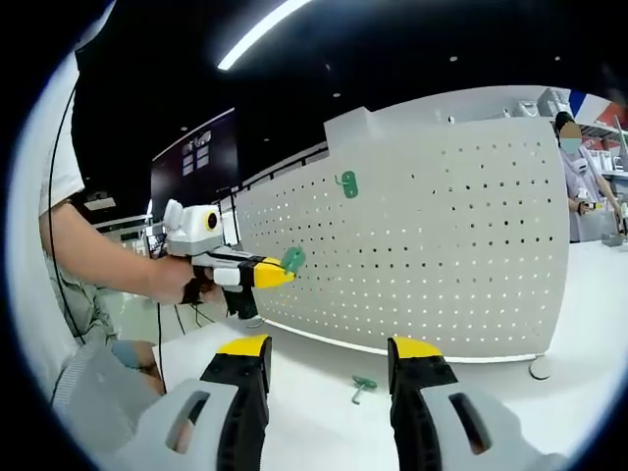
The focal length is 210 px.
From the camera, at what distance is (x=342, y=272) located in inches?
14.53

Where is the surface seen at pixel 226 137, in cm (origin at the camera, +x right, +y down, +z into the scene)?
(-37.4, -38.9, 64.8)

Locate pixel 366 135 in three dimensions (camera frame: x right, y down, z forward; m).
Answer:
(0.569, -1.472, 2.604)

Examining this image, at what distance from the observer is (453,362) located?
0.259 m

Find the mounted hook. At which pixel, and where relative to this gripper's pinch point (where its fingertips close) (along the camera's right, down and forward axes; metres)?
[346,183], offset (0.023, -0.149, 0.203)

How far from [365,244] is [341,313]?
14.9cm

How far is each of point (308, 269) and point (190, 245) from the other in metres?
0.245

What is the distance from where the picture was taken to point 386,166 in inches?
11.31

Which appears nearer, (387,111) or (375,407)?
(375,407)

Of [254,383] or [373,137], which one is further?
[373,137]

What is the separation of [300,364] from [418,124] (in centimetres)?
289.0

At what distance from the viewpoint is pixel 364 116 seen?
2.552m

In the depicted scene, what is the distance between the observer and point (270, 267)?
23.9 cm

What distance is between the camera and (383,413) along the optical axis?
0.663 ft

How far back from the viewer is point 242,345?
3.48 inches

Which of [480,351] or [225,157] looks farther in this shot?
[225,157]

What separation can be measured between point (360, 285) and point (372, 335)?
10.3 cm

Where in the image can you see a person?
[574, 178]

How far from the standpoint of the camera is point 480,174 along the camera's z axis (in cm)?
20.8
